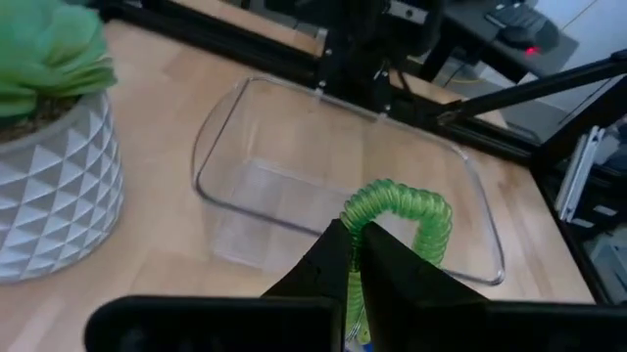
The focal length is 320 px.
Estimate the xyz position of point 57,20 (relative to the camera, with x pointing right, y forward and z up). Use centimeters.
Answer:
(-14.5, 17.5, 8.9)

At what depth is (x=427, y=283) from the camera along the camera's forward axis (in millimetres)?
63

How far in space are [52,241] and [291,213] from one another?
192 millimetres

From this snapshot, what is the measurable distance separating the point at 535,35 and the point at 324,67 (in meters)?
0.731

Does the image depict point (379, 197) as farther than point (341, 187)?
No

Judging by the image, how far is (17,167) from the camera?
0.496 ft

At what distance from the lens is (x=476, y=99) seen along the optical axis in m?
0.484

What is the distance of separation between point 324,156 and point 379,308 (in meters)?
0.338

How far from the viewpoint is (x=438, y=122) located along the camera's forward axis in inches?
20.16

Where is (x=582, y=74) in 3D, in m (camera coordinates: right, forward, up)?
(0.364, 0.429, 0.144)

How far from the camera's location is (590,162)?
0.494 m

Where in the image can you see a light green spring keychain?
[401, 212]

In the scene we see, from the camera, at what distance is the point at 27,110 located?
0.476ft

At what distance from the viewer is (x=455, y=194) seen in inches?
17.60

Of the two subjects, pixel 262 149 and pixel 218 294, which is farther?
pixel 262 149

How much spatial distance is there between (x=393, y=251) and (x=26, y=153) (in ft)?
0.579

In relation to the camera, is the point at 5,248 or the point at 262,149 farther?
the point at 262,149

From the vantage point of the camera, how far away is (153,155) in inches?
12.48
